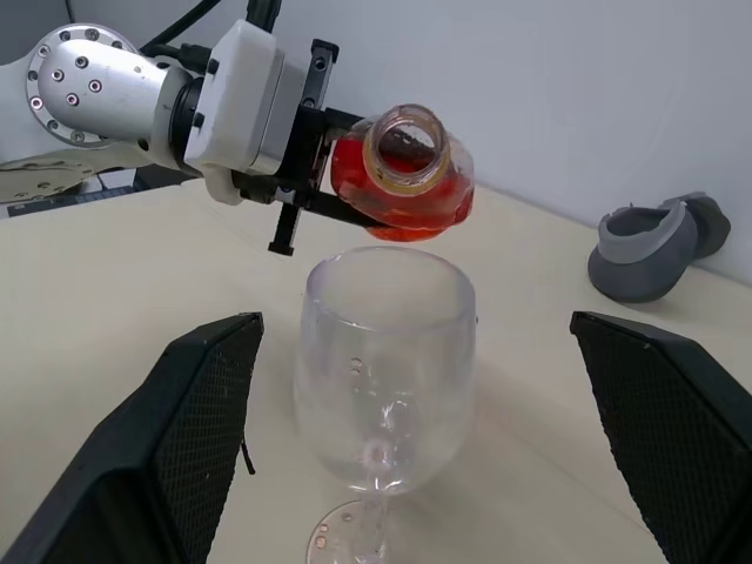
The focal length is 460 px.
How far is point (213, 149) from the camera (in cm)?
17.5
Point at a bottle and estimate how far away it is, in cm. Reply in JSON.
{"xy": [382, 173], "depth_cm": 17.6}
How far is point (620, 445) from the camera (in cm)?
8.3
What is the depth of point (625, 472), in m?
0.082
